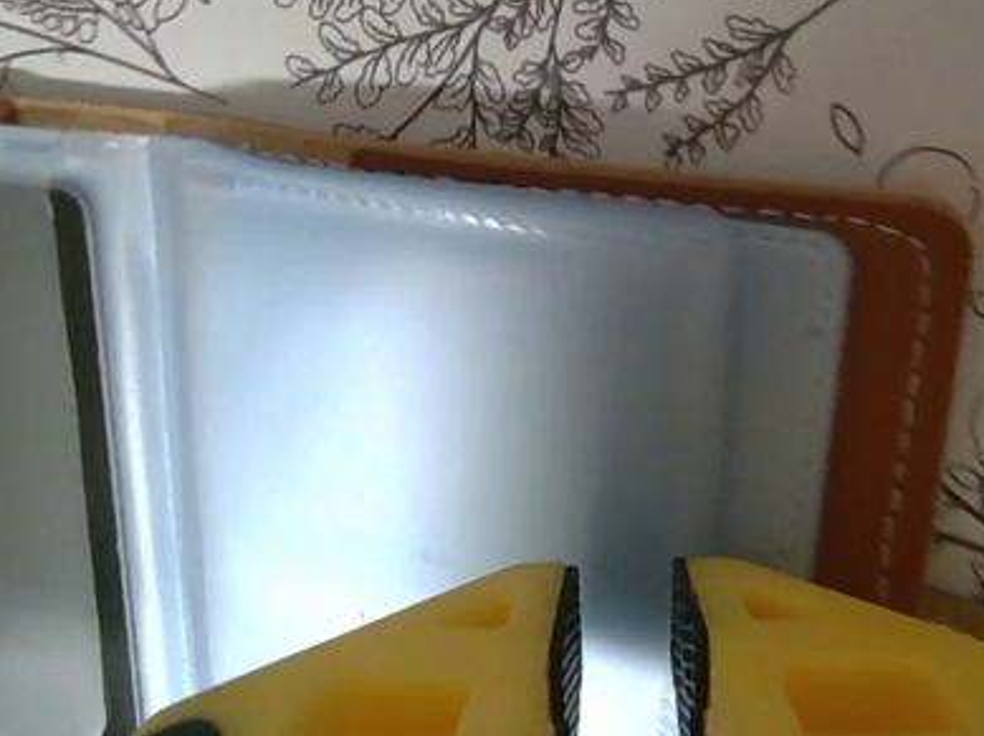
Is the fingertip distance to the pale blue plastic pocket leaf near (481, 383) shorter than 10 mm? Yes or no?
No.
